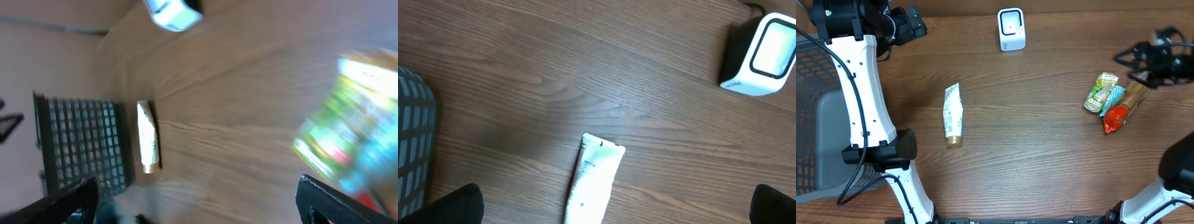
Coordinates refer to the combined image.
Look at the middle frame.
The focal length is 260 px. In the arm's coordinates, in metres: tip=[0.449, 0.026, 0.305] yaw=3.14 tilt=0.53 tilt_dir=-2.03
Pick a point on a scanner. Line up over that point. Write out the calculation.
Scanner: pixel (765, 54)
Where the gripper would land: (562, 133)
Gap right in the picture: about 0.303 m
Gap up in the picture: about 0.124 m
Picture right, in the arm's axes = (cos(yaw), sin(yaw)) = (cos(3.14), sin(3.14)) = (-1.000, 0.002)
Picture up, in the arm's axes = (-sin(yaw), cos(yaw)) = (-0.002, -1.000)
Move = gap right * picture right + gap up * picture up = 0.303 * (-1.000, 0.002) + 0.124 * (-0.002, -1.000) = (-0.303, -0.123) m
New position = tip + move = (0.449, 0.026) + (-0.303, -0.123) = (0.146, -0.097) m
Distance to move = sqrt((-0.303)^2 + (-0.123)^2) = 0.327 m
Lined up to begin with (within 0.02 m)? 0.327 >= 0.02, so no
